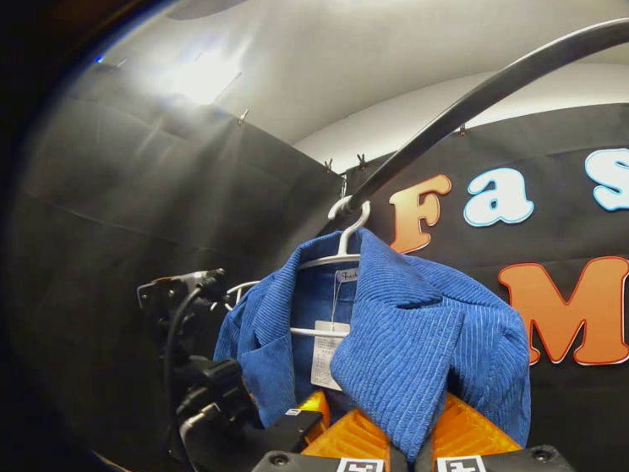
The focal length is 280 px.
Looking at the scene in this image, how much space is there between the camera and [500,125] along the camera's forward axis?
30.70 inches

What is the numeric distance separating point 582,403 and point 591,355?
0.15m

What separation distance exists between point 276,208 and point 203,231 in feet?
1.09

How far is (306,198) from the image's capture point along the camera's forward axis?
1244 millimetres

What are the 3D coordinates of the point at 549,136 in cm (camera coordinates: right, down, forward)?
(73.0, -42.8, 59.0)

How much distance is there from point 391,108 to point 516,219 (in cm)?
152.2

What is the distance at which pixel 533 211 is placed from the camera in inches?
22.94

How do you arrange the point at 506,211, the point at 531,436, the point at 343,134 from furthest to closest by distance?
the point at 343,134, the point at 506,211, the point at 531,436

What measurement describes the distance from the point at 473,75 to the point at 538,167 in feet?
4.53

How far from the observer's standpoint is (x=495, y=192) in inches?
28.12

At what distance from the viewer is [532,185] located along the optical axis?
60.8 centimetres

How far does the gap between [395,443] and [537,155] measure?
0.95 m

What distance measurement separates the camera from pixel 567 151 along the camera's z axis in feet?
1.72

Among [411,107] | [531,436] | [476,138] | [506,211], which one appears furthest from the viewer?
[411,107]

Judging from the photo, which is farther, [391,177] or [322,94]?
[322,94]

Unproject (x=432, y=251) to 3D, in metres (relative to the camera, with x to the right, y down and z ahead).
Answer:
(0.403, 0.058, 0.858)

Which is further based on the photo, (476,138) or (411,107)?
(411,107)

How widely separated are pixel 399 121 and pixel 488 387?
1.85 metres

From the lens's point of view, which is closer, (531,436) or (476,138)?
(531,436)

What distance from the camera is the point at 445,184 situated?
35.63 inches

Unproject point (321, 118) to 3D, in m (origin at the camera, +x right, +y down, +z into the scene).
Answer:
(-0.017, -1.116, 2.105)

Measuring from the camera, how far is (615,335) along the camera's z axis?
0.901 ft

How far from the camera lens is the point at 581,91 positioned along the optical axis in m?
0.68
